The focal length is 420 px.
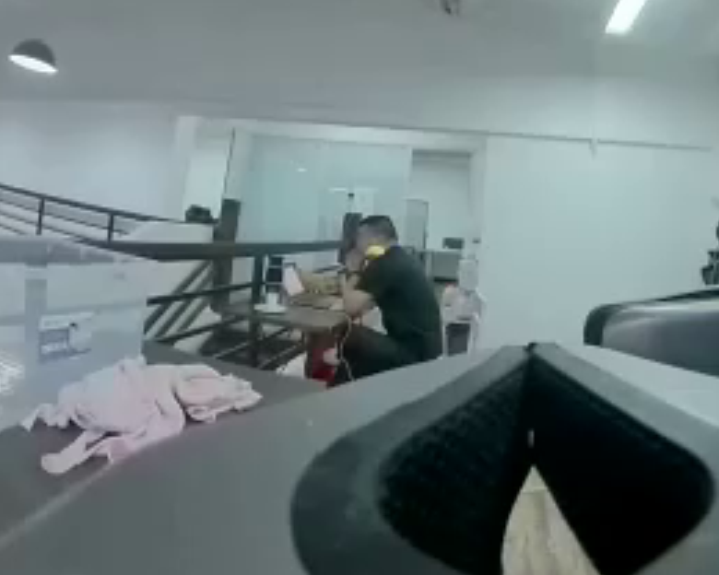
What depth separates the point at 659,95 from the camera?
9.803 ft

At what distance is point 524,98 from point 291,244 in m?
2.488

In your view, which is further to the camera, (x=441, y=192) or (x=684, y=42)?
(x=441, y=192)

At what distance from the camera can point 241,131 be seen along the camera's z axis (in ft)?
20.883

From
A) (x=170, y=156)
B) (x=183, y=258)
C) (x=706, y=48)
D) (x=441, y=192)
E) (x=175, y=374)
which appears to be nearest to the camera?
(x=175, y=374)

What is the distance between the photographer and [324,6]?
12.680 ft

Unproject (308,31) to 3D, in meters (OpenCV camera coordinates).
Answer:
(-0.698, -2.574, 3.968)

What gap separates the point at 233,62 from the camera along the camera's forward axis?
4278 mm

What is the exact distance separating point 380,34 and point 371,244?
2679mm

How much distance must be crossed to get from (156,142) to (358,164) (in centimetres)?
273.2

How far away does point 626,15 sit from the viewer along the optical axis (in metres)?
2.051

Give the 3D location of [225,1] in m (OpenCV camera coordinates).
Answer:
(-1.751, -3.008, 4.150)

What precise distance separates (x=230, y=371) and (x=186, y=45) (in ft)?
14.784

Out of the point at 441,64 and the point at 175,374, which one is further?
the point at 441,64

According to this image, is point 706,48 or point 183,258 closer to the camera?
point 183,258

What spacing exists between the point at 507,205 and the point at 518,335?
125.9 centimetres

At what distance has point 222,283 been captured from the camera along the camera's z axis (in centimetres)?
493.3

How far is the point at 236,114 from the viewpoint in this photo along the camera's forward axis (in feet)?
14.469

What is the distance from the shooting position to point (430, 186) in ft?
20.811

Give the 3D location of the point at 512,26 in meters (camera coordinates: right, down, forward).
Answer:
(1.388, -2.518, 3.326)

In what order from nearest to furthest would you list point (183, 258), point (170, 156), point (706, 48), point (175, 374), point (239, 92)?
point (175, 374) → point (183, 258) → point (706, 48) → point (239, 92) → point (170, 156)

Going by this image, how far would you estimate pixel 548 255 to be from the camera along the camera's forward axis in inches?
144.70

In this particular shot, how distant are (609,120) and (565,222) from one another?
1109mm
